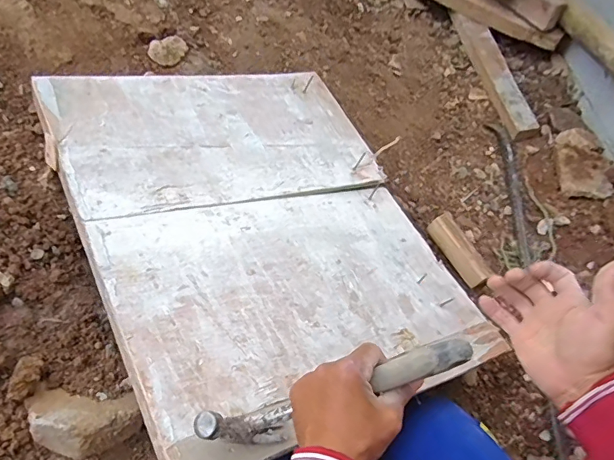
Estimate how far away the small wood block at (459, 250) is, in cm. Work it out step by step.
Opposite edges: (435, 218), (484, 284)
True size ≈ 15.8 cm
Apparent size = √((484 - 435)² + (284 - 218)²) = 82 px
Focal length ≈ 460 px
Depth = focal length · true size / apparent size = 460 · 15.8 / 82 = 88.6 cm
